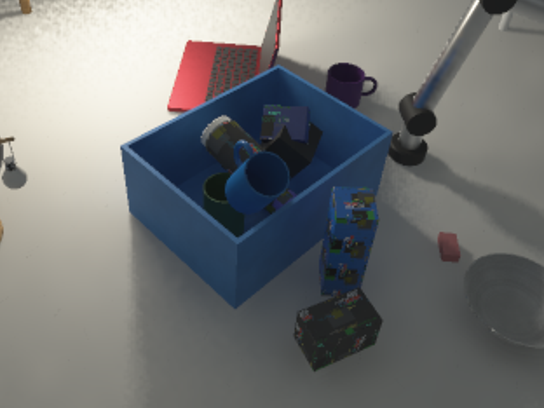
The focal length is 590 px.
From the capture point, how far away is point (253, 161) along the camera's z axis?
37.94 inches

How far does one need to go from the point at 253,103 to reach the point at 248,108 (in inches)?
0.64

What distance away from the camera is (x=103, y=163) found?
1.232 m

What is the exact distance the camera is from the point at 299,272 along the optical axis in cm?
106.8

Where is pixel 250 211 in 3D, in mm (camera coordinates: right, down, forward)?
(-36, 12, 984)

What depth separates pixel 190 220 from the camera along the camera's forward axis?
0.961 meters

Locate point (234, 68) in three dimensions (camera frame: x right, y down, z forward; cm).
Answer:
(-9.6, -34.9, 148.3)

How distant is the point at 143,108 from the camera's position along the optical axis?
4.481ft

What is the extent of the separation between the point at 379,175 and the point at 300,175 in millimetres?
170

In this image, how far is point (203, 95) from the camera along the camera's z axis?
1.398m

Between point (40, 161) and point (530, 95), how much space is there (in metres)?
1.210

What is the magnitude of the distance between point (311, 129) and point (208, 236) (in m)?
0.332

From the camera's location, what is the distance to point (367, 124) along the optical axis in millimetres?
1120

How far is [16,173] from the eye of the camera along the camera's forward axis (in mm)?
910

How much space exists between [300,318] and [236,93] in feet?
1.567

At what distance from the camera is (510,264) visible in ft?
3.509

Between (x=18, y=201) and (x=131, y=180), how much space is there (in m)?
0.256

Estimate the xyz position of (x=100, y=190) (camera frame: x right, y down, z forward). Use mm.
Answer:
(-343, -28, 1176)
